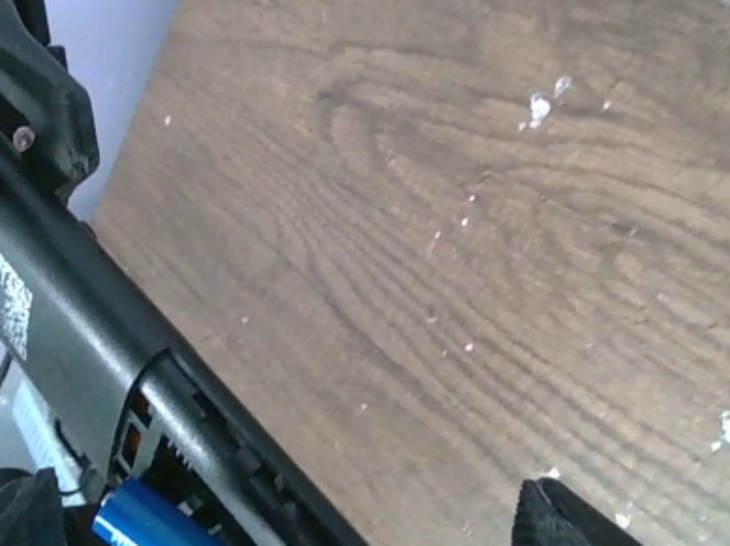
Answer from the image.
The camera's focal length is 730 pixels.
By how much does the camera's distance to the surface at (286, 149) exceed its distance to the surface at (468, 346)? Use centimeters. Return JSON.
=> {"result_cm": 10.6}
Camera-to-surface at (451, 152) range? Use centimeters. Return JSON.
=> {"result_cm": 37.7}
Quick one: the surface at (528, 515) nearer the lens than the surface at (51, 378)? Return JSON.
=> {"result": true}
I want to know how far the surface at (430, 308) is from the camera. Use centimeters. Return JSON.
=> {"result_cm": 37.4}
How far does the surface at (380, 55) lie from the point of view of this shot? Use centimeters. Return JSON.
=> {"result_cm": 41.8}
